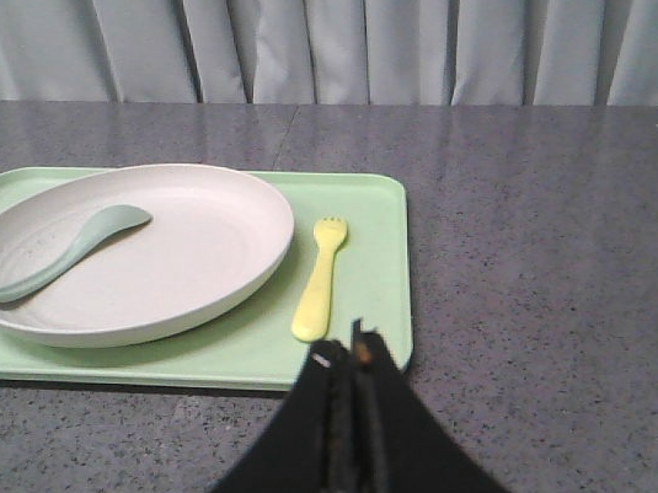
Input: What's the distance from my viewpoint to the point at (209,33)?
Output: About 0.737 metres from the camera.
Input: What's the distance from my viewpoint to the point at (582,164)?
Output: About 0.593 metres from the camera.
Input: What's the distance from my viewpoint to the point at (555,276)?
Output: About 0.431 metres from the camera.
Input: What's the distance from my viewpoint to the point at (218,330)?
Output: About 0.386 metres from the camera.
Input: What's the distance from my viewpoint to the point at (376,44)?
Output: About 0.731 metres from the camera.
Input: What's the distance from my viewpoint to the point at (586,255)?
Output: About 0.452 metres from the camera.
